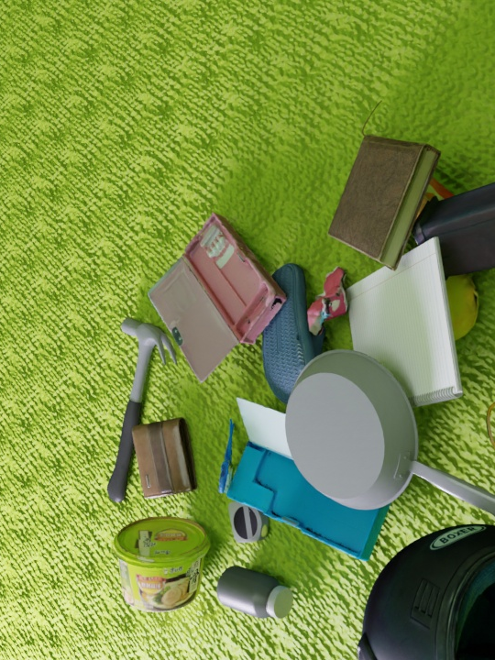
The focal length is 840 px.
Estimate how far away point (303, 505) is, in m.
1.111
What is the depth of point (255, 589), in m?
1.174
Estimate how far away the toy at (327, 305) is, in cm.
113.4
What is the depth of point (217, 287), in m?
1.224
